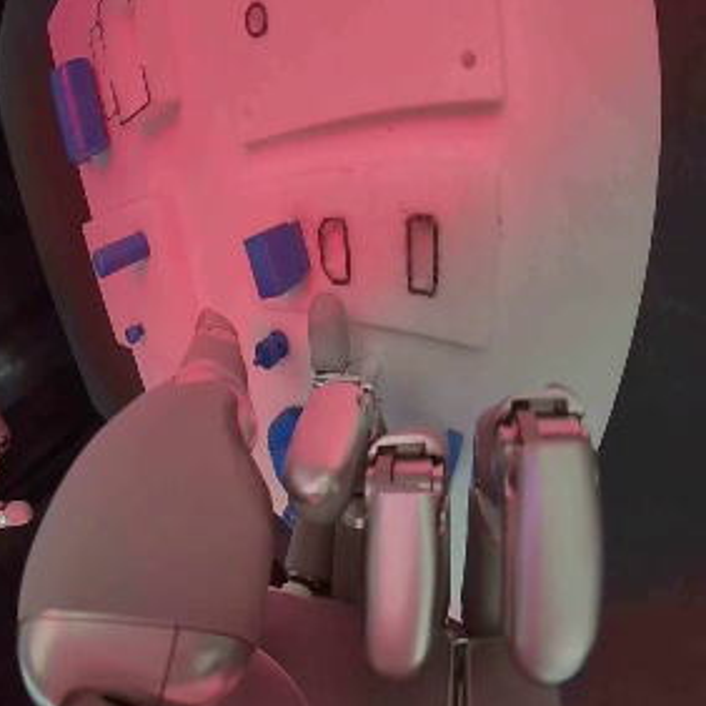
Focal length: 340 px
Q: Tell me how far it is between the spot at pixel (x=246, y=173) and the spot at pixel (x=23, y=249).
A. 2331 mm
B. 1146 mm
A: B
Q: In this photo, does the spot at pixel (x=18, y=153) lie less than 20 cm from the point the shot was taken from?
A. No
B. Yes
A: A
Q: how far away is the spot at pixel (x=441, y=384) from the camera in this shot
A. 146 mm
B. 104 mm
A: A
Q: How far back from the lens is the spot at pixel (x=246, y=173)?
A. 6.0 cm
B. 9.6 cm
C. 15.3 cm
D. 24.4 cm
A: C
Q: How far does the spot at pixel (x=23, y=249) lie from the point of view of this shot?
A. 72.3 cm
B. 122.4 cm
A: A
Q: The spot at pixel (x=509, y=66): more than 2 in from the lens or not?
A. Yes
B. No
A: A
